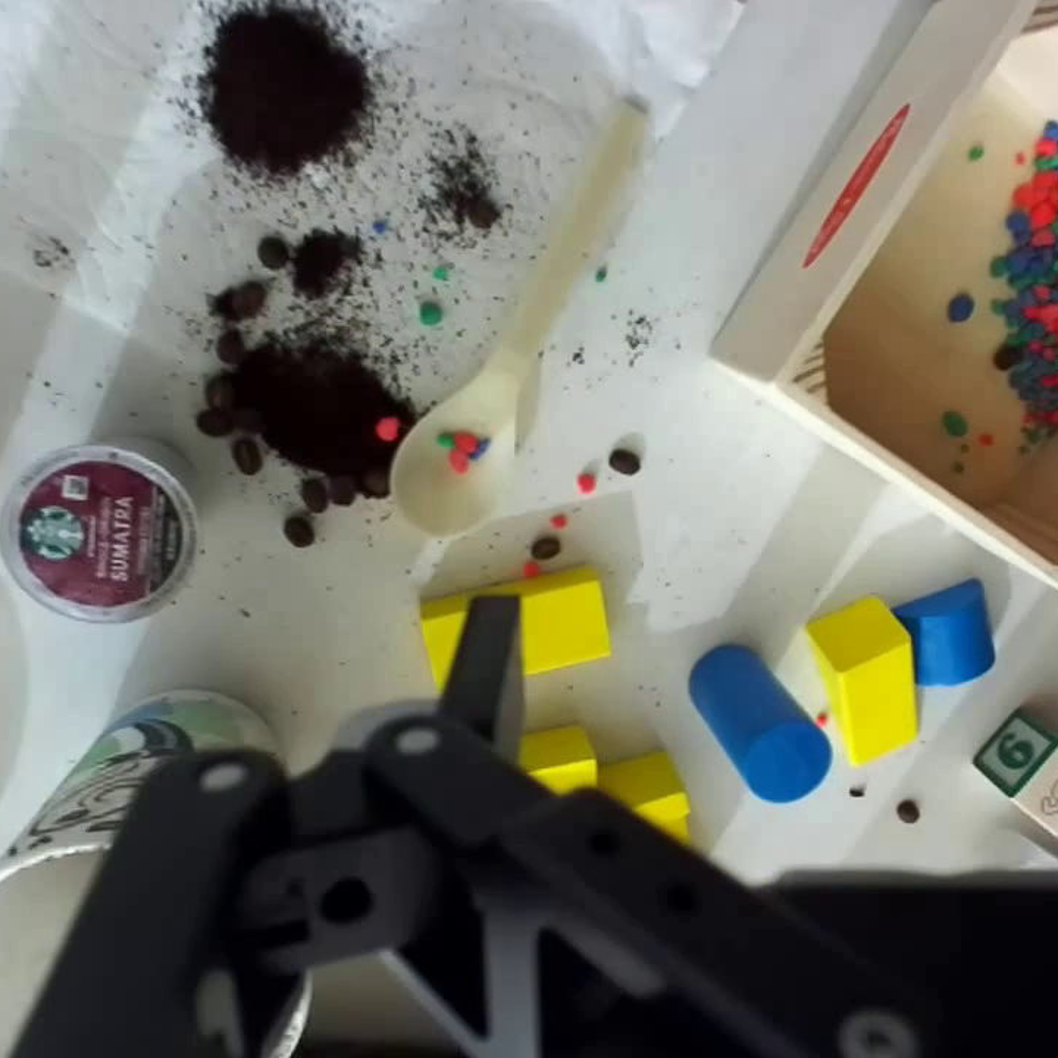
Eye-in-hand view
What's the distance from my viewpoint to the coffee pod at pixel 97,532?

Approximately 28.5 centimeters.

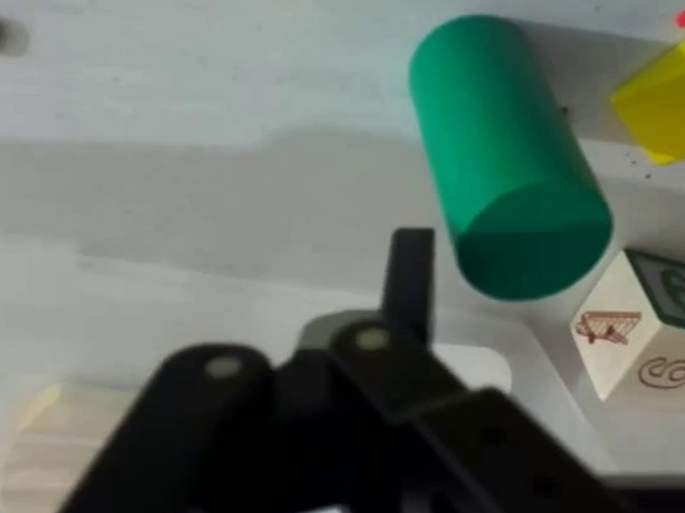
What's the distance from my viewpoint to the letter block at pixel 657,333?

Approximately 22.6 centimeters.

